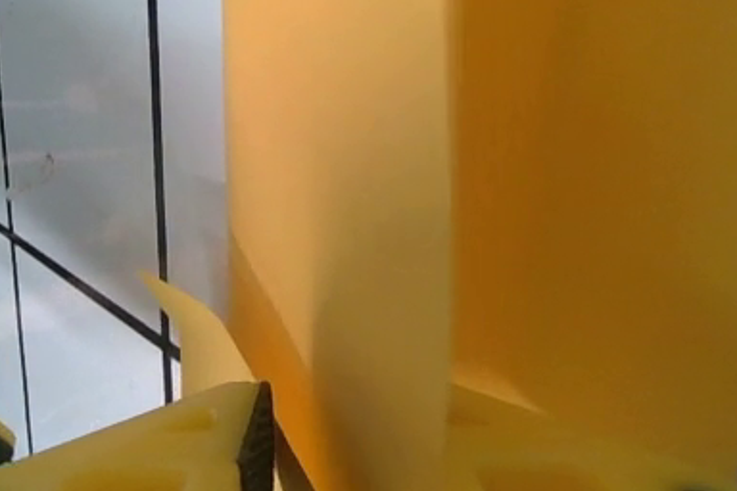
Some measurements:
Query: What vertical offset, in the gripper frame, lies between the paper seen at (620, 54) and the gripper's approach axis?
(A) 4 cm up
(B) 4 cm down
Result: A
